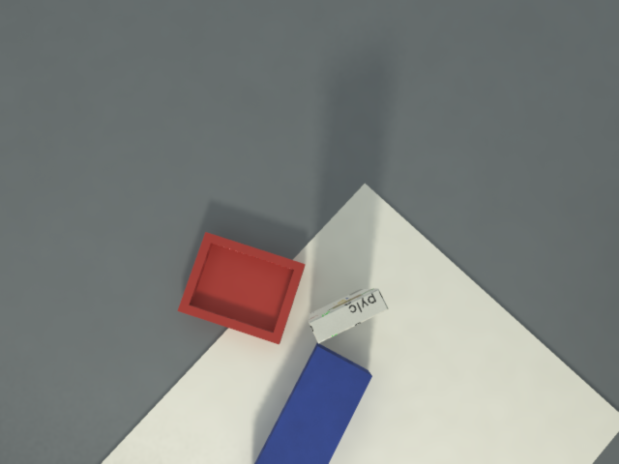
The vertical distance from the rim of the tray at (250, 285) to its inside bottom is 0.3 in.
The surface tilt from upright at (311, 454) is 90°.
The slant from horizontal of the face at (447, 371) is 0°.
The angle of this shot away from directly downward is 7°.
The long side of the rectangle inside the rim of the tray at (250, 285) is 2.9 in.
